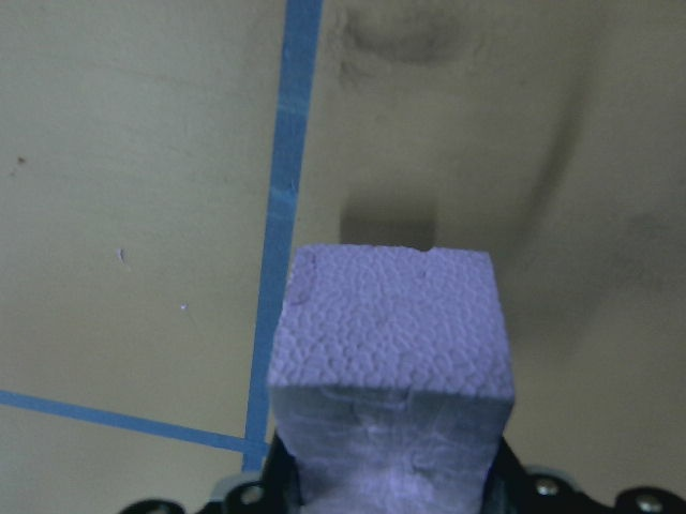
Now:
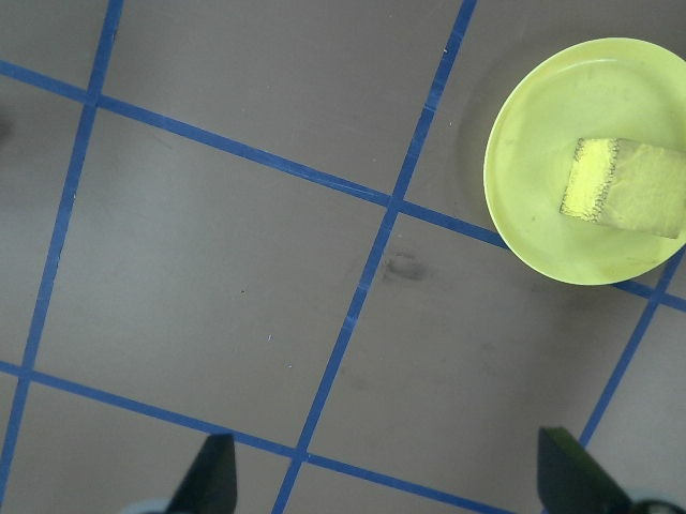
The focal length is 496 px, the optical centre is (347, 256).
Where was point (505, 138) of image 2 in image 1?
out of view
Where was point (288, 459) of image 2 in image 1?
[238, 451]
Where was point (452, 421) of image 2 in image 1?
[553, 382]
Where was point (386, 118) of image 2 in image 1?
out of view
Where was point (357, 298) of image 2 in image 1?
[285, 136]
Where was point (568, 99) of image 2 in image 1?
out of view
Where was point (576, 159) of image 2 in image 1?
out of view
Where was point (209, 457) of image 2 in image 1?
on the gripper
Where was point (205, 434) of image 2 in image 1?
[84, 419]
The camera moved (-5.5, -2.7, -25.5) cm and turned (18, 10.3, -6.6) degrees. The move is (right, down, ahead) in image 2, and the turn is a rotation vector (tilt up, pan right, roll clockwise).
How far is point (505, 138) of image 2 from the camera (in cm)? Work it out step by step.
Match in image 1: out of view, so can't triangulate
Estimated depth: about 38.3 cm
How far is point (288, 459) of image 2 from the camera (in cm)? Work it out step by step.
Match in image 1: (238, 451)
Lens distortion: small
Without the rotation = (238, 451) rotated by (-18, -10.3, 6.6) degrees = (65, 663)
Disparity in x = 65 - 288 = -223 px
Pixels from centre = 65 - 347 = -282 px
Depth = (focal length * move right - pixels from centre * move ahead) / disparity = (496 * (-5.5) - (-282) * (-25.5)) / (-223) = (-2728 - 7191) / (-223) = -9919 / (-223) = 44.5 cm
